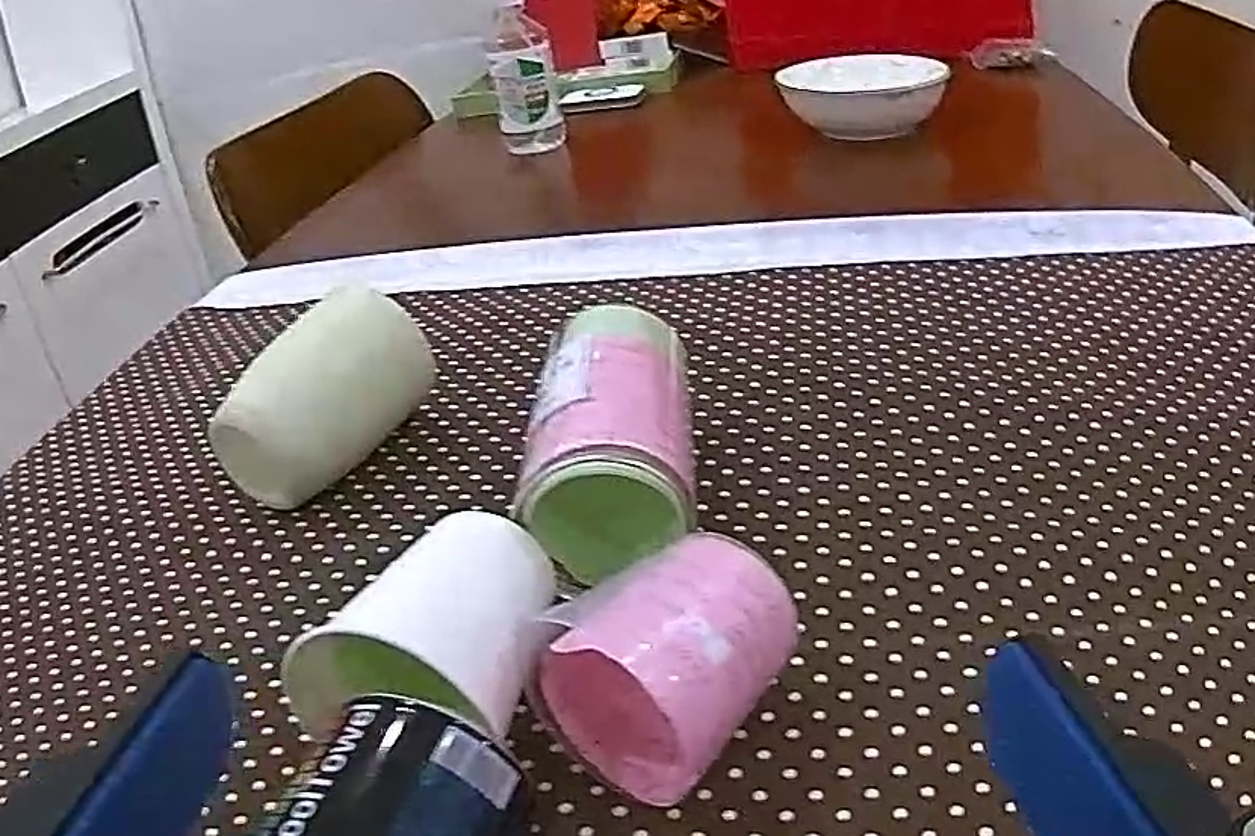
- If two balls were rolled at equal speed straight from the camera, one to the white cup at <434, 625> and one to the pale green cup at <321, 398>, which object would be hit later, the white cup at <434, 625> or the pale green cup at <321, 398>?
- the pale green cup
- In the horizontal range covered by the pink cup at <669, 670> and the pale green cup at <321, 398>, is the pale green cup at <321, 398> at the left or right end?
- left
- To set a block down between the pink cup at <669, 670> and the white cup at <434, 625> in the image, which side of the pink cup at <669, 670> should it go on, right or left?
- left
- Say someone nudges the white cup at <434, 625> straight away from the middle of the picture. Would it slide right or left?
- left
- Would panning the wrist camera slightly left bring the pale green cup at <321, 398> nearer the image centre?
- yes
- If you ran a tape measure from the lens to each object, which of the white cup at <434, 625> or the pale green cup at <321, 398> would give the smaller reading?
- the white cup
